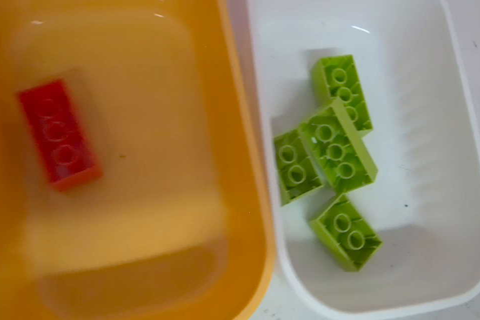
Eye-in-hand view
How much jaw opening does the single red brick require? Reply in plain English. Just about 3.0 centimetres.
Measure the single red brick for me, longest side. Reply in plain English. It measures roughly 6.6 centimetres.
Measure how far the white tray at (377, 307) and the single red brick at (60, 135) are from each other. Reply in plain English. That's roughly 22.8 centimetres.
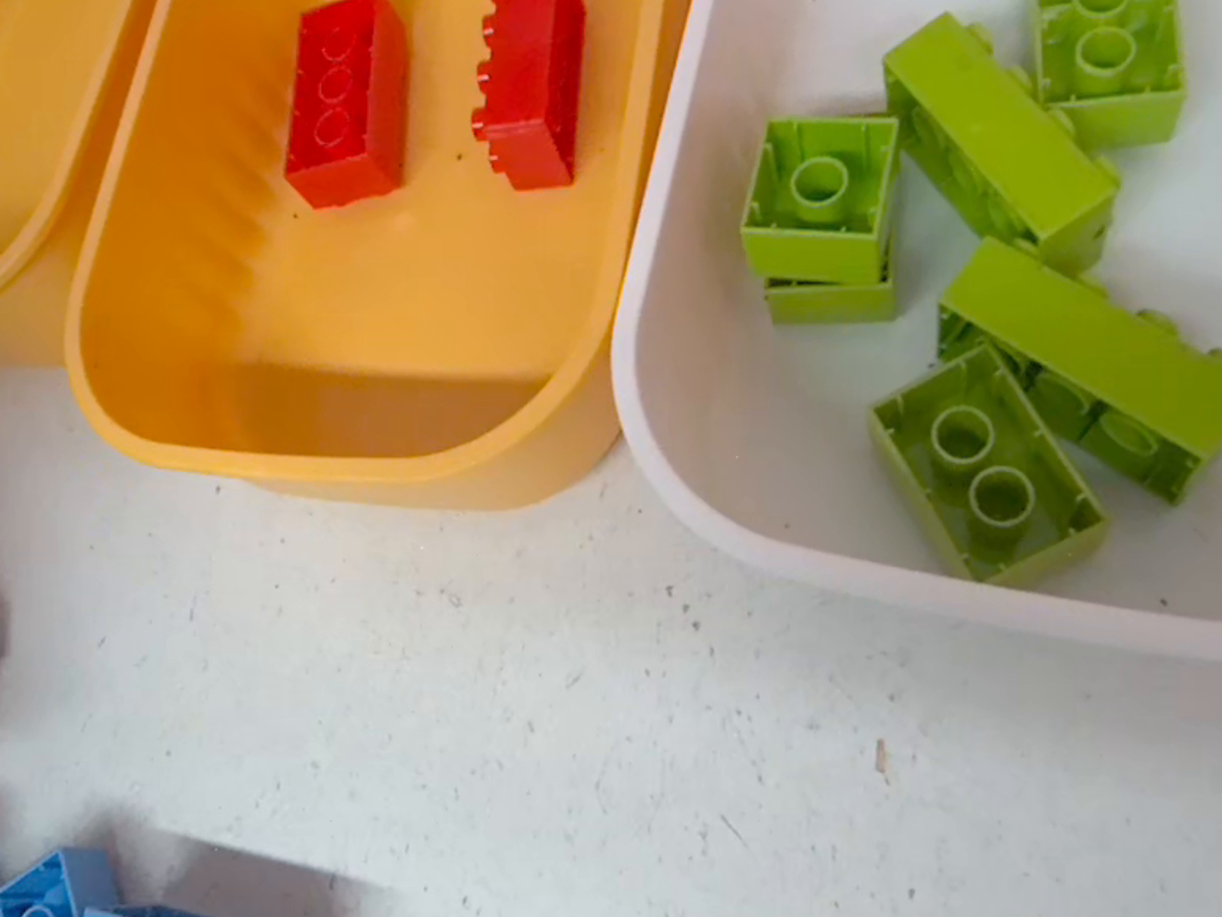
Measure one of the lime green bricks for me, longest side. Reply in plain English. It measures roughly 6.8 centimetres.
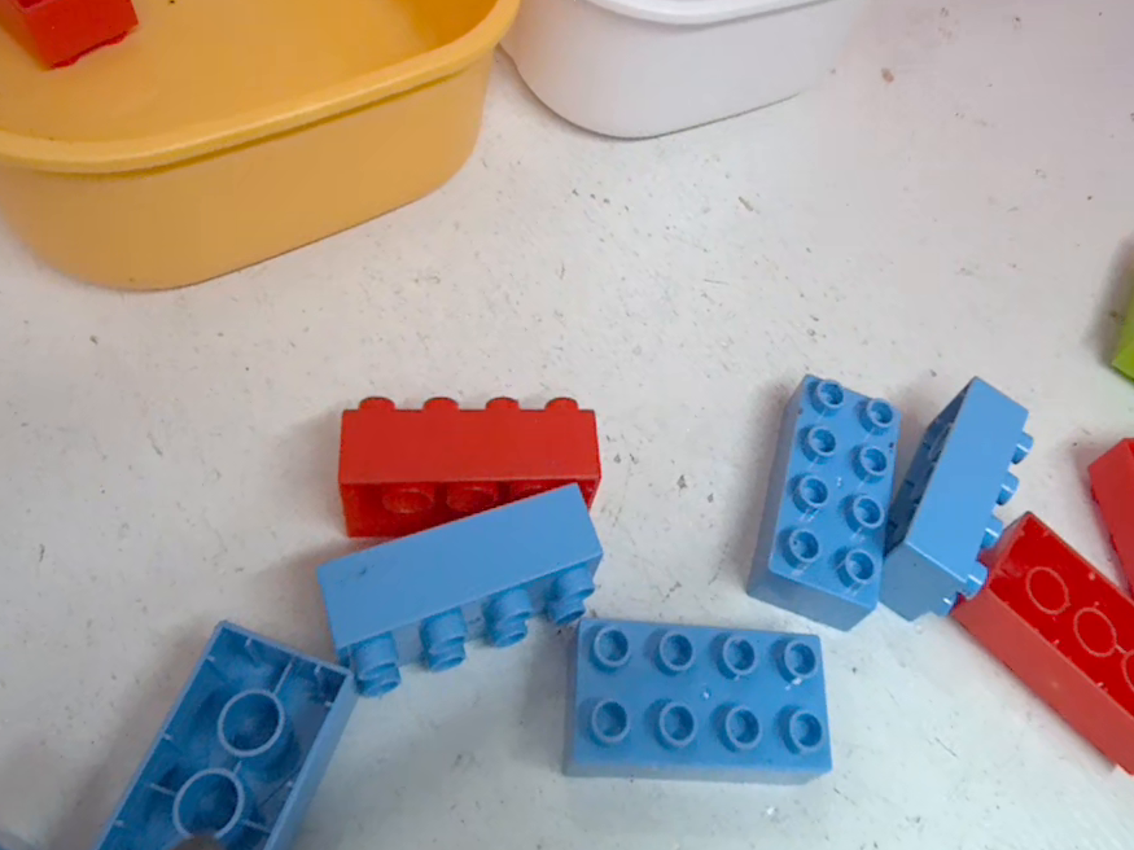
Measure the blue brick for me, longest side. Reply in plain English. It measures roughly 6.5 centimetres.
